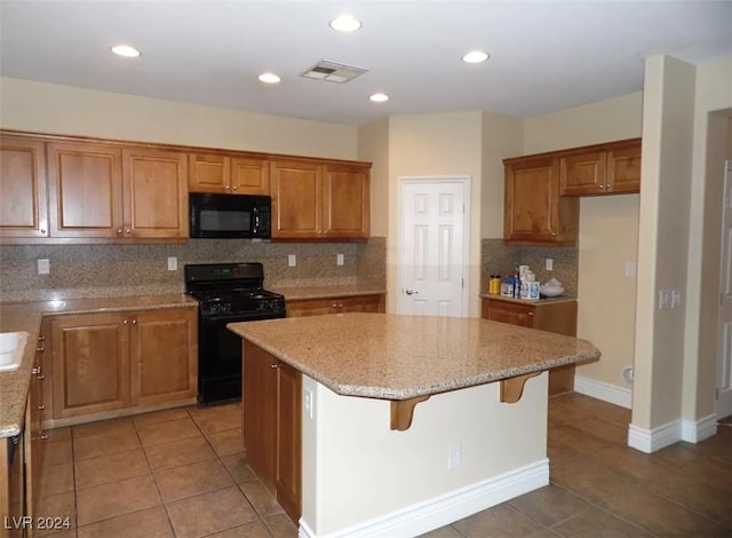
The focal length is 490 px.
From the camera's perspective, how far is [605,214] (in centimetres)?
432

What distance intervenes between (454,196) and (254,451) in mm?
2978

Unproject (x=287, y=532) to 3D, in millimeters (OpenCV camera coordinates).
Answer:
(-381, 1283, 2395)

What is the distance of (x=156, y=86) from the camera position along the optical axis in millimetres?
3908

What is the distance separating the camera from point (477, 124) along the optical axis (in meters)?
4.65

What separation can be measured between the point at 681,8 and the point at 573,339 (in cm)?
179

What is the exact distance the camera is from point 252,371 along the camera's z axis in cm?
290

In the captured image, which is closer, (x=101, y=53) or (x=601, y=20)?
(x=601, y=20)

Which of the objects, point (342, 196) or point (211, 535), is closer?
point (211, 535)

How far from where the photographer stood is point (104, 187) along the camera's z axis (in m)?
3.87

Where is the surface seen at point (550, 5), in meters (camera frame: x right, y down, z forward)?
(0.94, -1.34, 2.50)

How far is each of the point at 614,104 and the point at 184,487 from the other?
171 inches

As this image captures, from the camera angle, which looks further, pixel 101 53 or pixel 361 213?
pixel 361 213

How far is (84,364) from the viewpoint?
3672mm

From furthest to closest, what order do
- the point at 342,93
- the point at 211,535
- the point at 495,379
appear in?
the point at 342,93, the point at 211,535, the point at 495,379

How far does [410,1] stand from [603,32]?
1.20 metres

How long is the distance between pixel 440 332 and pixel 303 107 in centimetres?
272

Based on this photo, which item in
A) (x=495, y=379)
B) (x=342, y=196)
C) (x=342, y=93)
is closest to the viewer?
(x=495, y=379)

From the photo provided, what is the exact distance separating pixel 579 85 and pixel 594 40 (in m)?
0.94

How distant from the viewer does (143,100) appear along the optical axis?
167 inches

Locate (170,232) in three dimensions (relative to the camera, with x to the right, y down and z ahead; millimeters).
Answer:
(-1646, -304, 4152)

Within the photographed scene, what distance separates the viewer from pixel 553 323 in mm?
4402

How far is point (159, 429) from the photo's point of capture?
3645mm
